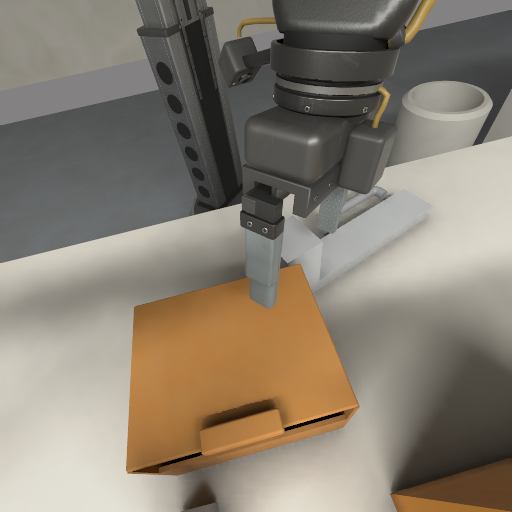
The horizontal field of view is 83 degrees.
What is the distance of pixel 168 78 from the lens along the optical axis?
2.850ft

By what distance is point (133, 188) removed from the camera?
188.2 cm

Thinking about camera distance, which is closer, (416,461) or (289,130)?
(289,130)

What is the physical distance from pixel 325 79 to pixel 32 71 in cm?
466.5

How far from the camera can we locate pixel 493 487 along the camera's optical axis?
166mm

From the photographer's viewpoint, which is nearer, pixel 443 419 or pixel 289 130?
pixel 289 130

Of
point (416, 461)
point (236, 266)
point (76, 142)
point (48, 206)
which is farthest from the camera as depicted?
point (76, 142)

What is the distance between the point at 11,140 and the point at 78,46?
1561 mm

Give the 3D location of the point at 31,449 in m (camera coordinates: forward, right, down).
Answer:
(0.328, -0.257, 0.222)

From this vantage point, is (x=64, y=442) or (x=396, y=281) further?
(x=396, y=281)

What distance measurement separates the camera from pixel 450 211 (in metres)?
0.470

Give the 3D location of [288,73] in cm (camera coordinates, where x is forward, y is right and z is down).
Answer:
(14.9, 1.7, -9.5)

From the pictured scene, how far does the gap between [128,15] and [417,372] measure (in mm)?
4312

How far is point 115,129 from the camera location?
244.0 centimetres

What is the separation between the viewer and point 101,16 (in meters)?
3.139

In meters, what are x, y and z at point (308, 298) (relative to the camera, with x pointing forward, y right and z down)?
(0.274, 0.050, 0.041)

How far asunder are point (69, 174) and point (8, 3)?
2.436 metres

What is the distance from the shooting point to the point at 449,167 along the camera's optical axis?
53.6 centimetres

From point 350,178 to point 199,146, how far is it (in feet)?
3.103

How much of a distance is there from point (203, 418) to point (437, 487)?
0.190m

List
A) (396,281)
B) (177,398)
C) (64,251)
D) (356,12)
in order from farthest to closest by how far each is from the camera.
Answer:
(64,251)
(396,281)
(177,398)
(356,12)

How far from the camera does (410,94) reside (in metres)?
1.399

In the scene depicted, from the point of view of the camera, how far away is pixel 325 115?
6.09 inches
